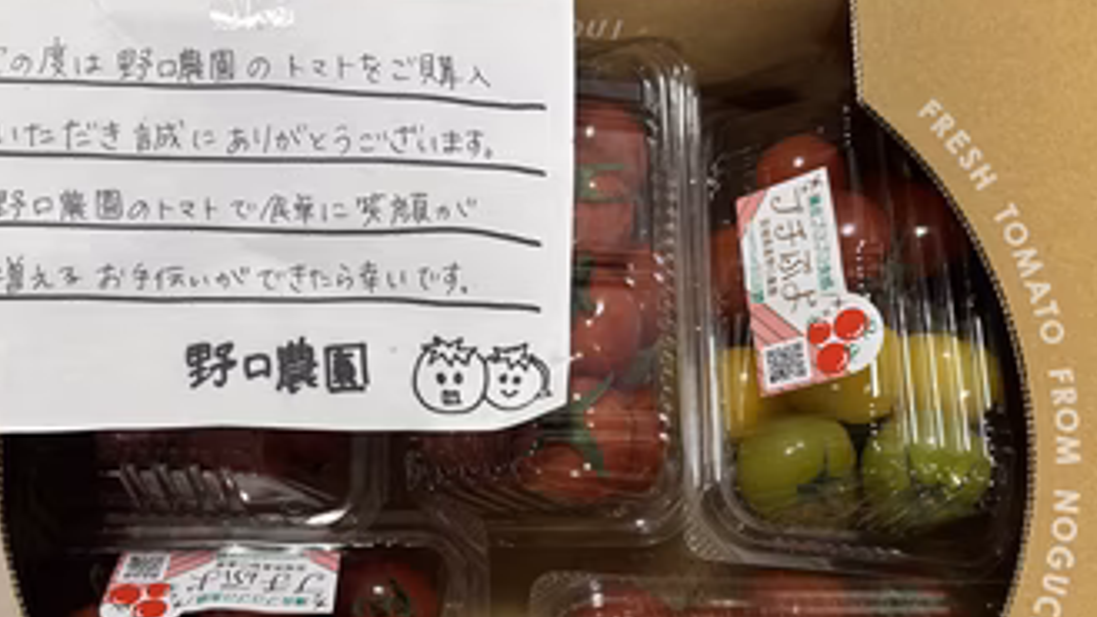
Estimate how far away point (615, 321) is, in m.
0.276
